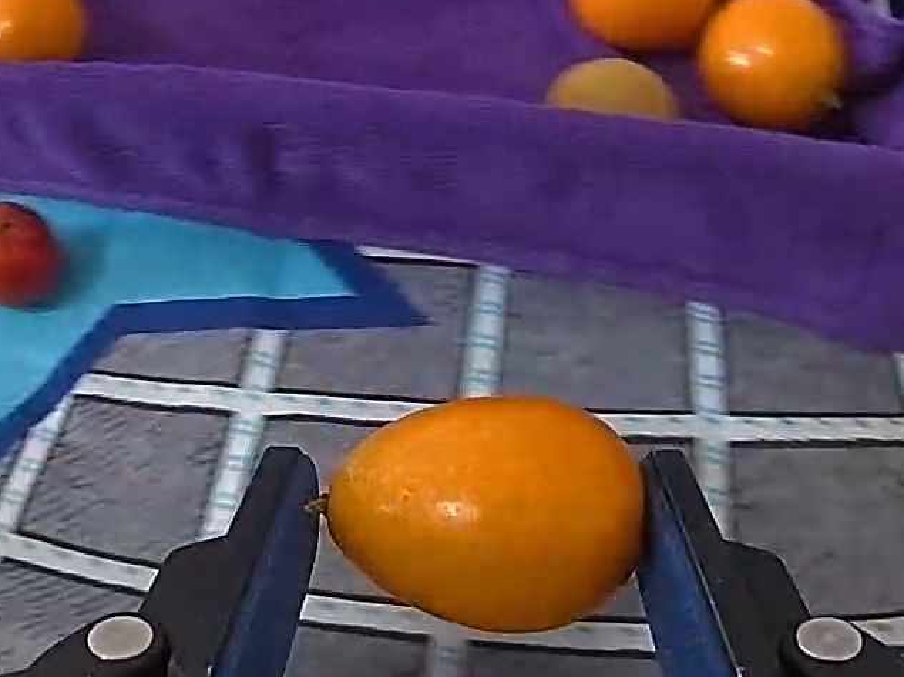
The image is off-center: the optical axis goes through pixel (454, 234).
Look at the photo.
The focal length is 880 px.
**where is the small red apple relative to the camera? answer as x, y, z in cm, using x right, y down, z forward.**
(-9.8, 0.1, 16.8)

